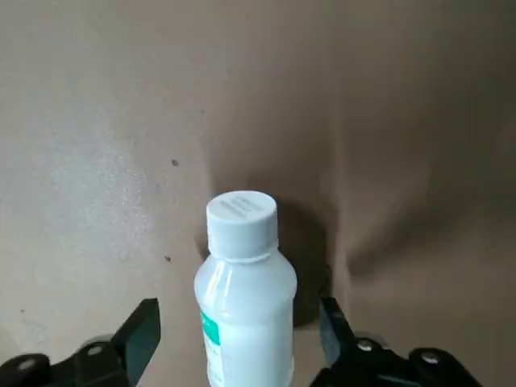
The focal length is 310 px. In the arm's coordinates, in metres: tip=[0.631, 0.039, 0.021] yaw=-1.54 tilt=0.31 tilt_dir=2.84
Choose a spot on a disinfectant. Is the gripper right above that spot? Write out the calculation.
Disinfectant: at (243, 298)
Going straight down, the gripper lands at: (241, 304)
Error right in the image ≈ 0.006 m
Error up in the image ≈ 0.026 m
Image right, in the arm's axes = (cos(yaw), sin(yaw)) = (cos(-1.54), sin(-1.54)) = (0.031, -1.000)
Image up, in the arm's axes = (-sin(yaw), cos(yaw)) = (1.000, 0.031)
Move = error right * image right + error up * image up = 0.006 * (0.031, -1.000) + 0.026 * (1.000, 0.031) = (0.026, -0.005) m
Goal = tip + move = (0.631, 0.039) + (0.026, -0.005) = (0.657, 0.034) m
Distance to move = sqrt(0.026^2 + (-0.005)^2) = 0.026 m
Lined up (within 0.02 m)? 0.026 >= 0.02, so no
